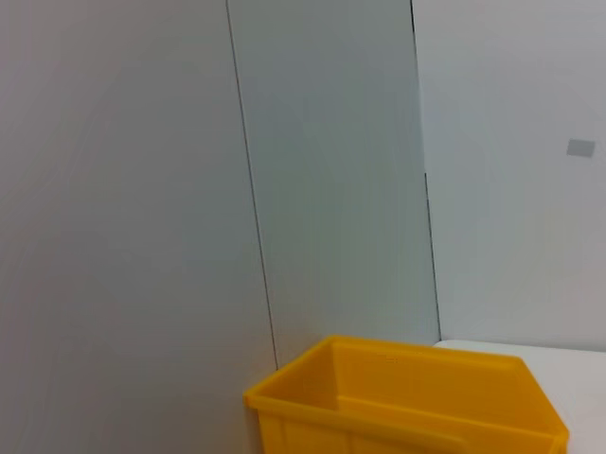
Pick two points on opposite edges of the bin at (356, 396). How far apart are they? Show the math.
Actual size ≈ 23.8 cm
Edges: (244, 395), (544, 395)
Size in pixels = 544 - 244 = 300 px
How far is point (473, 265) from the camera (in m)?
0.811
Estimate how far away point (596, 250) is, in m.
0.729
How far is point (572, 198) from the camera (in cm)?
72.8
